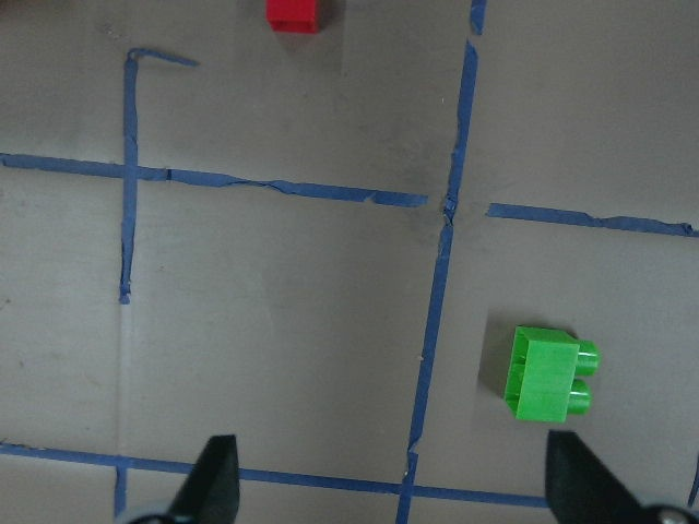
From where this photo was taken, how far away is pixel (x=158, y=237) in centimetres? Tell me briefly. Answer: Close to 38.4 cm.
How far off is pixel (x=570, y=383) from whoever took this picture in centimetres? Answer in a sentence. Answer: It's roughly 37.0 cm from the lens.
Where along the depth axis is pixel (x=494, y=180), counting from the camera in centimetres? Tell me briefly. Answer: Estimated at 37.3 cm.
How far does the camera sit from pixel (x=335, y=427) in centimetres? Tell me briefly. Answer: Somewhere near 41.5 cm.
